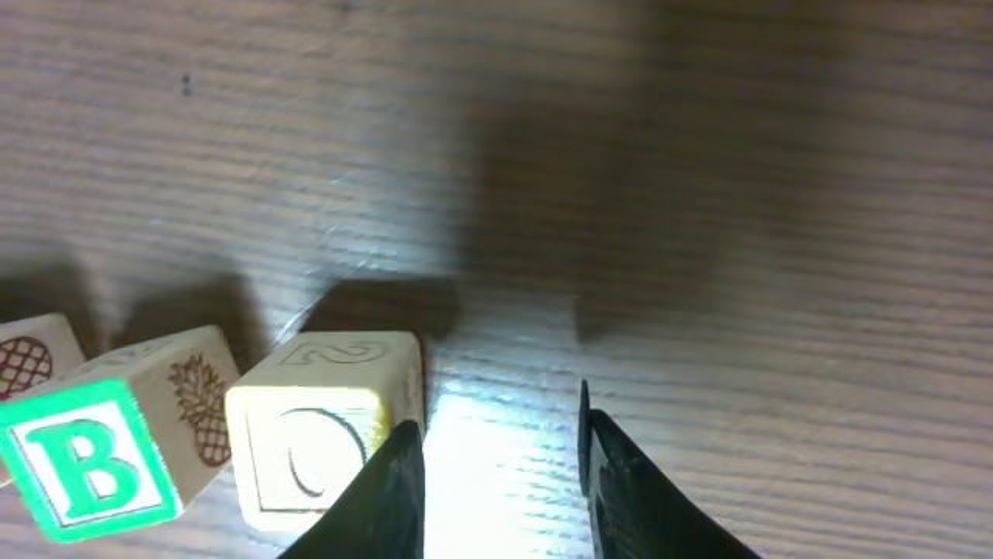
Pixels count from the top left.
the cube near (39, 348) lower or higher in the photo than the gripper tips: higher
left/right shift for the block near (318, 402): left 3.1 cm
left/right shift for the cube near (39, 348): left 10.1 cm
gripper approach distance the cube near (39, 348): 2.2 cm
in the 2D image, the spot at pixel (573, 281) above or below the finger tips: above
